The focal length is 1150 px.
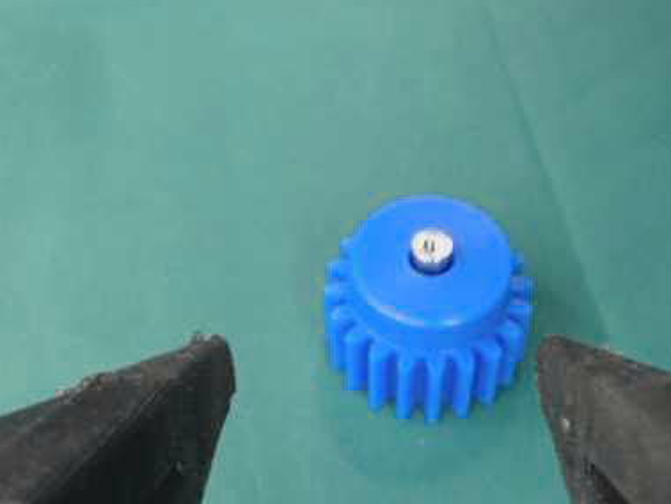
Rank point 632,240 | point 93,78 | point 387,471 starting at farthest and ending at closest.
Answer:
point 93,78 > point 632,240 > point 387,471

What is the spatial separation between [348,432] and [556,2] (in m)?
0.213

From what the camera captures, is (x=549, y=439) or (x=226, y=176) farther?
(x=226, y=176)

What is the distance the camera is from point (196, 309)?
15.13 inches

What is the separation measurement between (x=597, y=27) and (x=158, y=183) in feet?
0.607

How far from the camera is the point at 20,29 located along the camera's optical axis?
46.7 centimetres

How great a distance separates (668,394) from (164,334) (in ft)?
0.904

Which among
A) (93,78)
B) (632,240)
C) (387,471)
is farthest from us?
(93,78)

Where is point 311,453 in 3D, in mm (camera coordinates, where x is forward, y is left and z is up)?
(351, 7, -62)

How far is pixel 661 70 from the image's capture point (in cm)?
44.7

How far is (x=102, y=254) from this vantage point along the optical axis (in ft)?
1.308

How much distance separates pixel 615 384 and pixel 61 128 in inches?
13.51

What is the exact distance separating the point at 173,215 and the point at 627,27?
0.646 feet

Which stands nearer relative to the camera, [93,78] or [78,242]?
[78,242]

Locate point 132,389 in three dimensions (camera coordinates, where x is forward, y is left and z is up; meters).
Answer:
(0.126, 0.022, -0.015)

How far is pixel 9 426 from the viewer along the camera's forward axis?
0.112 metres

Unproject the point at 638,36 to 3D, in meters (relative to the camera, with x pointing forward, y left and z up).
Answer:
(0.459, -0.120, 0.086)

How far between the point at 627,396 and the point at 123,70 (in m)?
0.362

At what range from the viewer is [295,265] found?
0.394m

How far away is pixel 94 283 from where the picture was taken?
392 mm

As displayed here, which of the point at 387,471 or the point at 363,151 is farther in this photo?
the point at 363,151

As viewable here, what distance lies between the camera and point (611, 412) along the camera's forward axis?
4.71 inches

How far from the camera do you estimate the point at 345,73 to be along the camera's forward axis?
450mm
